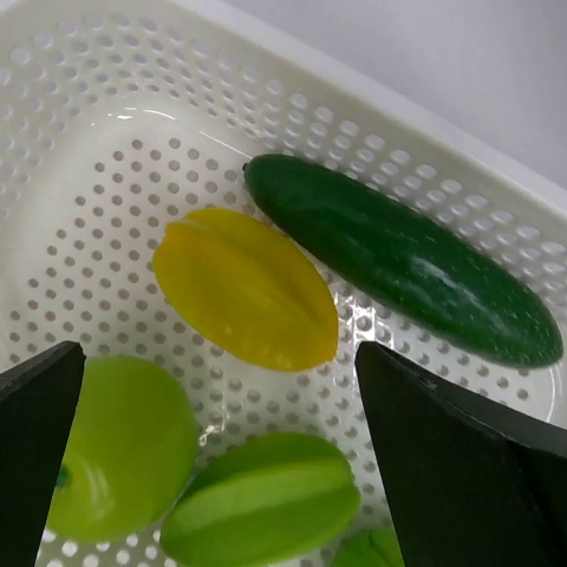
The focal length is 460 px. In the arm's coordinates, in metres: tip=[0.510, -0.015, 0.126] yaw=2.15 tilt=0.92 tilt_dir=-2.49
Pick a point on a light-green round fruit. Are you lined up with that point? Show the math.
Light-green round fruit: pixel (118, 449)
Where the gripper would land if lowered vertically: (231, 338)
Error right in the image: about -0.042 m
Error up in the image: about -0.043 m
Image right, in the arm's axes = (cos(yaw), sin(yaw)) = (cos(2.15), sin(2.15)) = (-0.547, 0.837)
Image up, in the arm's axes = (-sin(yaw), cos(yaw)) = (-0.837, -0.547)
Move = error right * image right + error up * image up = -0.042 * (-0.547, 0.837) + (-0.043) * (-0.837, -0.547) = (0.059, -0.012) m
Target = tip + move = (0.510, -0.015) + (0.059, -0.012) = (0.569, -0.027) m
Distance to move = sqrt(0.059^2 + (-0.012)^2) = 0.060 m
Lined up (within 0.02 m)? 0.060 >= 0.02, so no
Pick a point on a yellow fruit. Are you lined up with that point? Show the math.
Yellow fruit: pixel (242, 291)
Where the gripper would land if lowered vertically: (231, 338)
Error right in the image: about 0.005 m
Error up in the image: about 0.021 m
Image right, in the arm's axes = (cos(yaw), sin(yaw)) = (cos(2.15), sin(2.15)) = (-0.547, 0.837)
Image up, in the arm's axes = (-sin(yaw), cos(yaw)) = (-0.837, -0.547)
Move = error right * image right + error up * image up = 0.005 * (-0.547, 0.837) + 0.021 * (-0.837, -0.547) = (-0.020, -0.007) m
Target = tip + move = (0.510, -0.015) + (-0.020, -0.007) = (0.490, -0.022) m
Distance to move = sqrt((-0.020)^2 + (-0.007)^2) = 0.021 m
Lined up (within 0.02 m)? 0.021 >= 0.02, so no
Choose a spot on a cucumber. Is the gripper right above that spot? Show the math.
Cucumber: pixel (408, 260)
Where the gripper would land if lowered vertically: (231, 338)
Error right in the image: about 0.077 m
Error up in the image: about 0.035 m
Image right, in the arm's axes = (cos(yaw), sin(yaw)) = (cos(2.15), sin(2.15)) = (-0.547, 0.837)
Image up, in the arm's axes = (-sin(yaw), cos(yaw)) = (-0.837, -0.547)
Move = error right * image right + error up * image up = 0.077 * (-0.547, 0.837) + 0.035 * (-0.837, -0.547) = (-0.071, 0.045) m
Target = tip + move = (0.510, -0.015) + (-0.071, 0.045) = (0.439, 0.030) m
Distance to move = sqrt((-0.071)^2 + 0.045^2) = 0.084 m
Lined up (within 0.02 m)? 0.084 >= 0.02, so no
